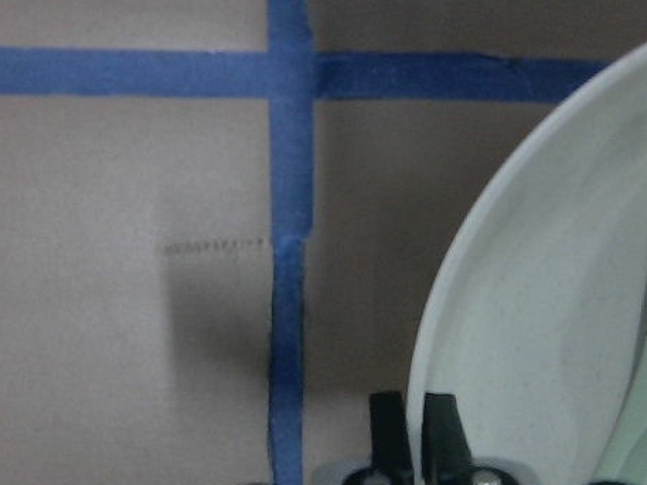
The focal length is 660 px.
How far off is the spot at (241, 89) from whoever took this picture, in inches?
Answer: The camera is 6.1 inches from the spot at (241, 89).
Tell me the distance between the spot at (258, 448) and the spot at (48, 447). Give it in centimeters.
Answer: 5.2 centimeters
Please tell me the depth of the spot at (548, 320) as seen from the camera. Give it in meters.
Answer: It's 0.163 meters away.
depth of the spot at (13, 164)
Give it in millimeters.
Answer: 156 millimeters.
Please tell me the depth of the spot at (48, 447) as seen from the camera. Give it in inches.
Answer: 6.7 inches.
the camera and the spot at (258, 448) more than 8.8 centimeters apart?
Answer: yep
